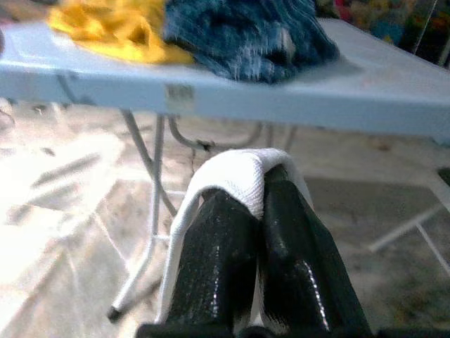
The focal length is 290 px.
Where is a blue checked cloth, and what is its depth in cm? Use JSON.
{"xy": [247, 40], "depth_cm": 35.7}
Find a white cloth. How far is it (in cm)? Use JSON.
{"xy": [235, 172], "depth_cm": 7.5}
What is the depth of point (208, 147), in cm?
86.9
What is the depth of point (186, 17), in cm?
35.1
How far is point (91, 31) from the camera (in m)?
0.44
